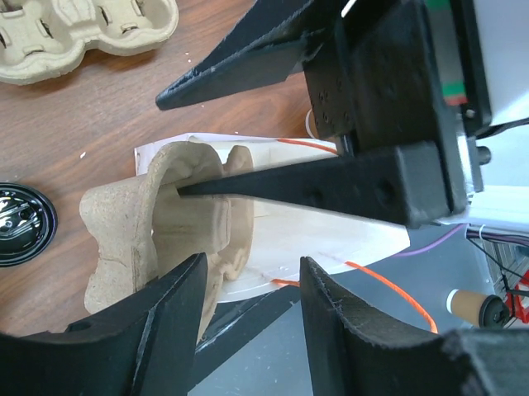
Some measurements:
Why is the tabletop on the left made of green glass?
It isn't; it looks like brown wood.
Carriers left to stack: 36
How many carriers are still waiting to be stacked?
36 carriers.
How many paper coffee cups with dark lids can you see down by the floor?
Just one.
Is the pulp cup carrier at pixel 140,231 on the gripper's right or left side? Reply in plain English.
I'm going with left.
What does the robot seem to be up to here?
It seems to be picking up or moving a moulded pulp cup carrier at a wooden table.
